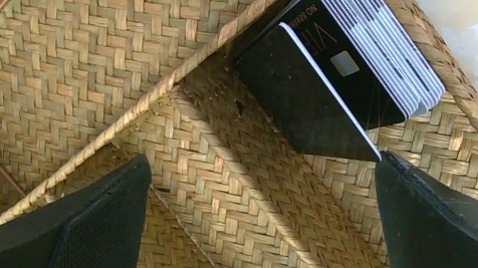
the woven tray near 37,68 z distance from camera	25 centimeters.
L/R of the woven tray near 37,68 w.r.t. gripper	Left.
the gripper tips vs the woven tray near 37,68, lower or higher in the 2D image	Lower.
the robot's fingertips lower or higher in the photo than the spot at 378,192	Higher.
